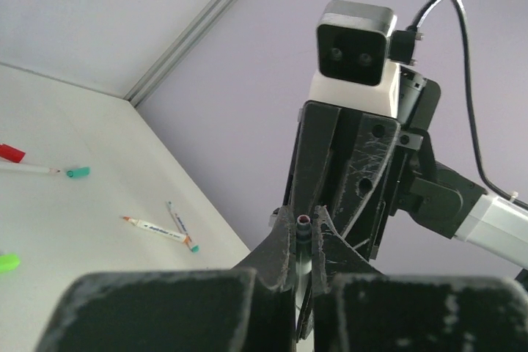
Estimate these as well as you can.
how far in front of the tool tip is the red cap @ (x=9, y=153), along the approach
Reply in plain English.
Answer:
In the gripper's forward direction, the gap from the tips to the red cap @ (x=9, y=153) measures 18.7 cm.
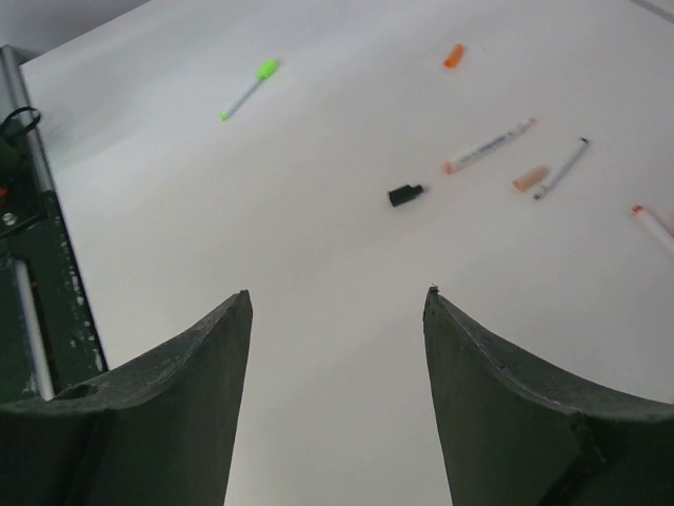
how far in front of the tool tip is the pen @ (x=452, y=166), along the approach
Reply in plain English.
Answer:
In the gripper's forward direction, the gap from the tips to the pen @ (x=452, y=166) measures 27.3 cm.
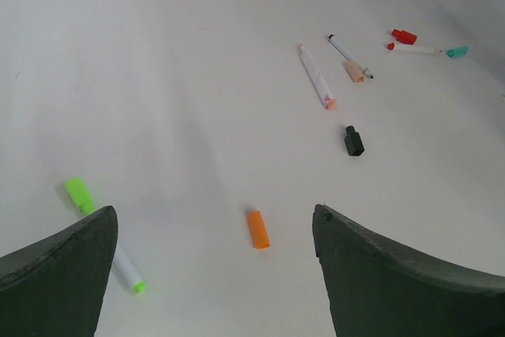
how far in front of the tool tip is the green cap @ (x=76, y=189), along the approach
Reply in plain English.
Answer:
In the gripper's forward direction, the gap from the tips to the green cap @ (x=76, y=189) measures 7.8 cm.
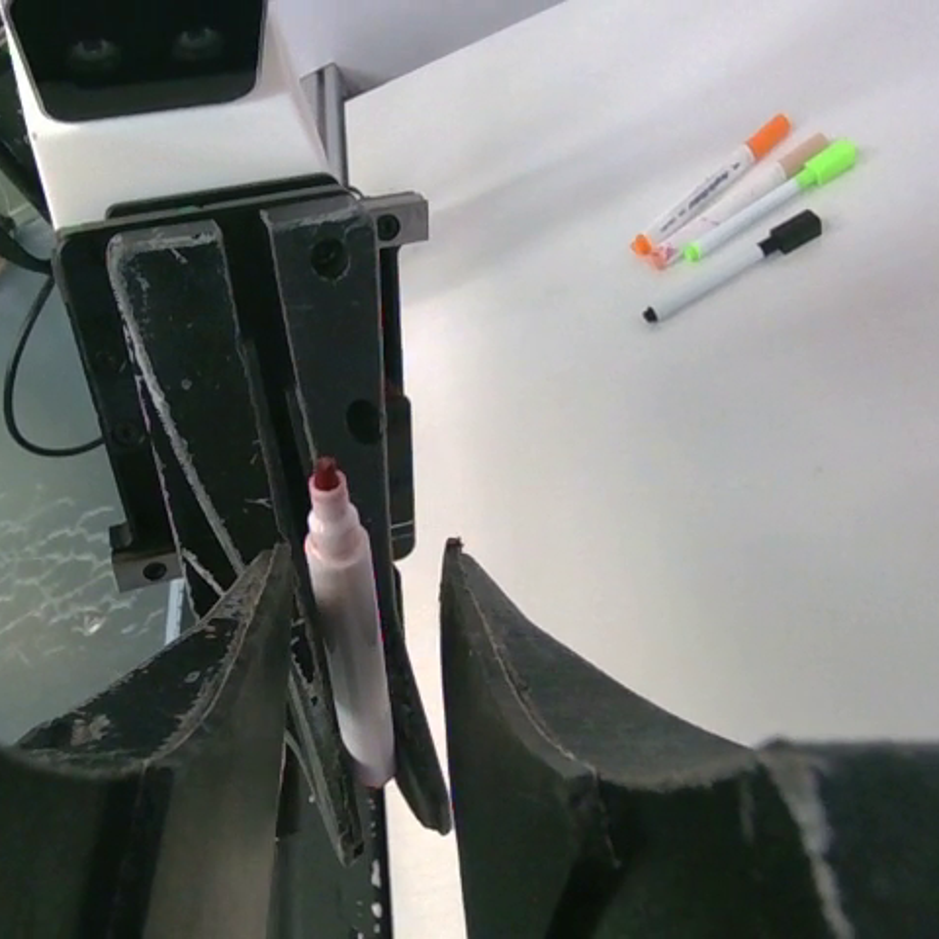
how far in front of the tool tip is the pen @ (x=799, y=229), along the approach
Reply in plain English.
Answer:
In the gripper's forward direction, the gap from the tips to the pen @ (x=799, y=229) measures 30.8 cm.
